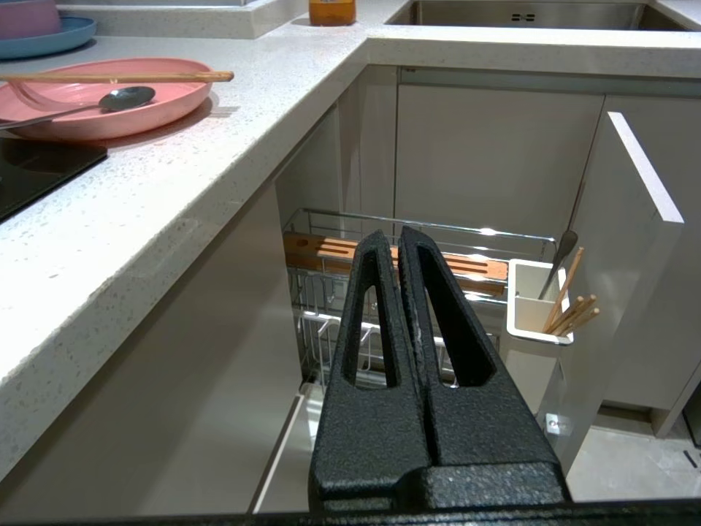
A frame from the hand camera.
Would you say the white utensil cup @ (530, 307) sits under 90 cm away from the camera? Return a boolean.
true

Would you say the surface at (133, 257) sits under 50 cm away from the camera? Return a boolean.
true

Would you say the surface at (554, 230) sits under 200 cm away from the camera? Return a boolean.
true

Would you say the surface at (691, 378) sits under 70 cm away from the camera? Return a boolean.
false

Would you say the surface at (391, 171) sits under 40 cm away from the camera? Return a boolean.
false

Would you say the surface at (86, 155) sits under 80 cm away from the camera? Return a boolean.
true

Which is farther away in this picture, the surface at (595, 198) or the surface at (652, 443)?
The surface at (652, 443) is farther.

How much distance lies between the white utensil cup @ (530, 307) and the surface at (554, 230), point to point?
25.0 cm

